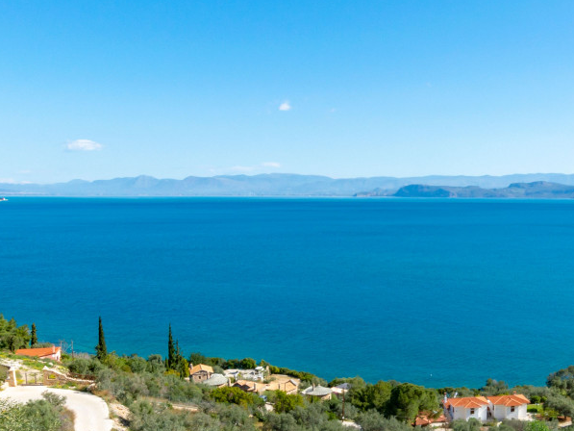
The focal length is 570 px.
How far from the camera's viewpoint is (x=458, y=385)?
61.1m

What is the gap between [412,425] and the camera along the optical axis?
42014mm

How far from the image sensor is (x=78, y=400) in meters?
38.8

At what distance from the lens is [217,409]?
42.1 m

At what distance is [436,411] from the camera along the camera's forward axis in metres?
46.8

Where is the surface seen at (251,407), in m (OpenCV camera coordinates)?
(-2.47, 15.31, 44.53)

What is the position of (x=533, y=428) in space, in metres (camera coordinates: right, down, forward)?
(16.22, 14.11, 33.24)

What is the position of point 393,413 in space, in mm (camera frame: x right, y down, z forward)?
(9314, 17291, 46454)

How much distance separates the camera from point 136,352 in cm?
7842

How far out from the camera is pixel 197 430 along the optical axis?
29872mm

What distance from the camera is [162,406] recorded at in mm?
40928

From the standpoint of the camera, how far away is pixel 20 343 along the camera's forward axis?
6397 centimetres
